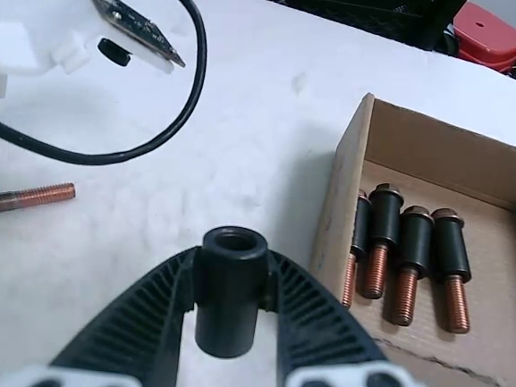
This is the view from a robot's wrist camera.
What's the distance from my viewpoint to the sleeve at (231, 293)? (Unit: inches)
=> I'd say 4.7 in.
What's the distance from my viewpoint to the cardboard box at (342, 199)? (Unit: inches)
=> I'd say 8.0 in.
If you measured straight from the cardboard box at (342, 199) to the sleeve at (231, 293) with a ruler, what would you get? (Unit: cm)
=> Looks like 10.3 cm.
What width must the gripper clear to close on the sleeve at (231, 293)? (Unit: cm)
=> About 2.2 cm, judging by the image.
